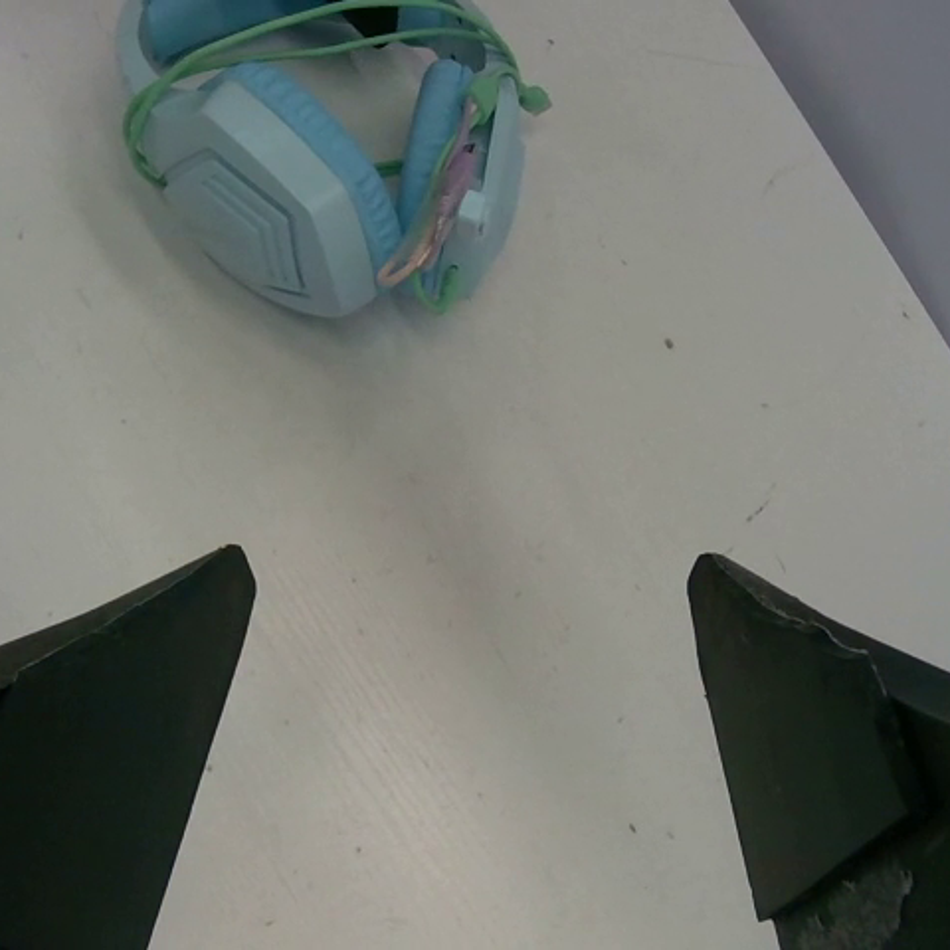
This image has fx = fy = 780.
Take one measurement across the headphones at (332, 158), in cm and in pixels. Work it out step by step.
Actual size ≈ 17.0 cm
Opposite edges: (133, 158), (523, 158)
Apparent size = 523 - 133 = 390 px
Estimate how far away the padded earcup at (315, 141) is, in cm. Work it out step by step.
Actual size ≈ 8.6 cm
Opposite edges: (256, 63), (396, 248)
Apparent size = sqrt((396 - 256)^2 + (248 - 63)^2) = 232 px
Distance = focal length * actual size / apparent size = 780 * 8.6 / 232 = 28.9 cm
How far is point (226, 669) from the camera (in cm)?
14.0
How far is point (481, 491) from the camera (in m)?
0.393
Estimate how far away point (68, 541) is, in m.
0.321
